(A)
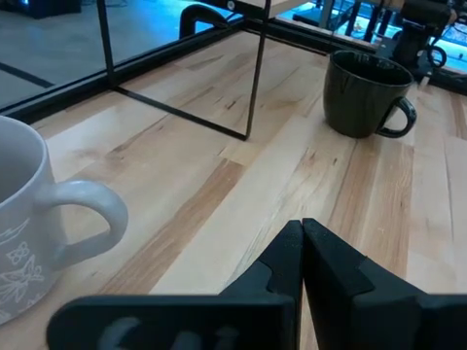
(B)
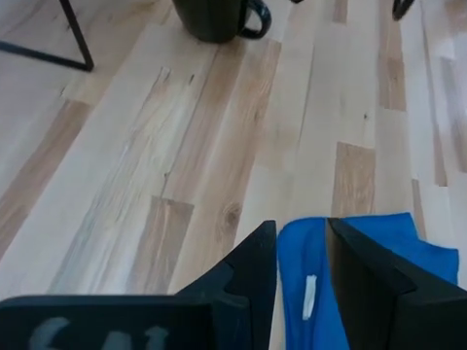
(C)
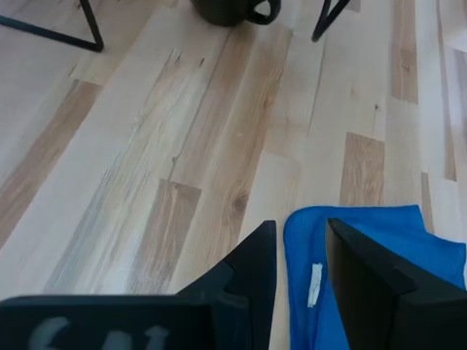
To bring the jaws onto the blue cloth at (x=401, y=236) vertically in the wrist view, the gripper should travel 0.100 m down.
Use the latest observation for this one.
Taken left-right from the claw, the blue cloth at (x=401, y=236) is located 0.115 m right.
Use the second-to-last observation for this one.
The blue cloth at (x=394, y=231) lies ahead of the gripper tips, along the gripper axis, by 0.179 m.
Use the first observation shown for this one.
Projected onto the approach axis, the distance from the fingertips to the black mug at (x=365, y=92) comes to 0.293 m.
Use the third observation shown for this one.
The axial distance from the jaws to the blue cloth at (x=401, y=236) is 0.167 m.
